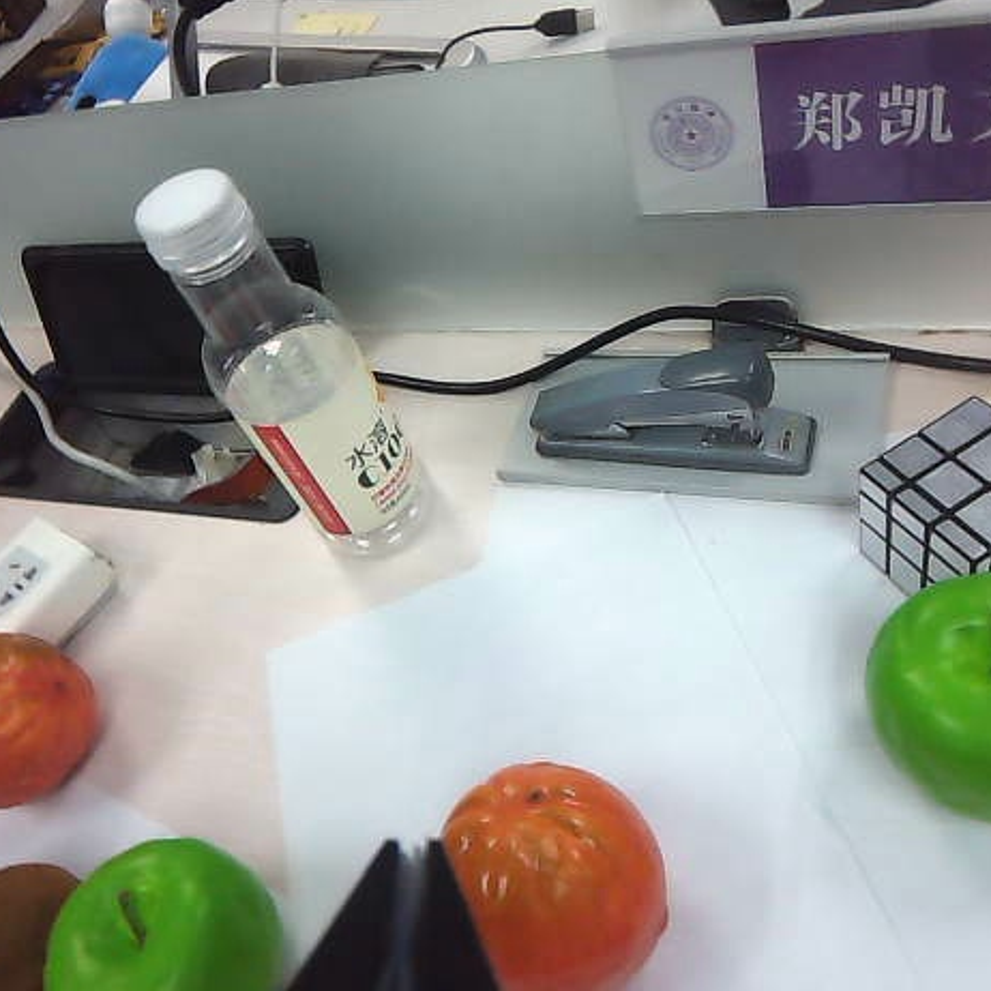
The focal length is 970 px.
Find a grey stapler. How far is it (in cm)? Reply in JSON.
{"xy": [696, 410], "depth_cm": 44.3}
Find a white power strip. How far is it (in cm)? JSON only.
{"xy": [43, 584], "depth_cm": 50.1}
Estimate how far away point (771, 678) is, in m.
0.395
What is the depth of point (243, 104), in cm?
49.7
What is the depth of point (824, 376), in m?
0.479
